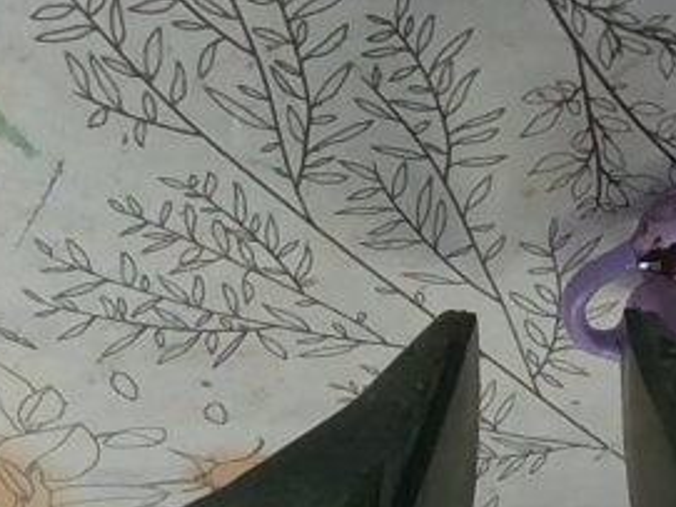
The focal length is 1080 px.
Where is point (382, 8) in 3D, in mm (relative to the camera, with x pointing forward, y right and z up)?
(122, 5, 28)

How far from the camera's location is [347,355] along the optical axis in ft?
0.562

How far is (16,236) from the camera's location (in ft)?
0.491

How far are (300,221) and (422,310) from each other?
27 millimetres

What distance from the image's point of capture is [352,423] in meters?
0.103

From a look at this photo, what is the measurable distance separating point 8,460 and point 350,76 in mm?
97

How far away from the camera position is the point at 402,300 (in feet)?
0.531

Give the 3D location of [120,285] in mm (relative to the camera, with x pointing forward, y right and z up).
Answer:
(158, -29, -4)

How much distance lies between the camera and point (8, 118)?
135 millimetres

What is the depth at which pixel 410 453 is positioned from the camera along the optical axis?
9.4cm

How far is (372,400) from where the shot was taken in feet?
0.362

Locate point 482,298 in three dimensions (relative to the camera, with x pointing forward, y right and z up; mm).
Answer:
(162, 22, -7)

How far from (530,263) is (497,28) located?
0.141 feet

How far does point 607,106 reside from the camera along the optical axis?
13.3cm

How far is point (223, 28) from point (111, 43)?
0.041 ft

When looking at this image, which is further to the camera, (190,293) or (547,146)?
(190,293)

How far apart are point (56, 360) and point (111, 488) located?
37 mm

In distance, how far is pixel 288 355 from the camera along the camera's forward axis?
171mm
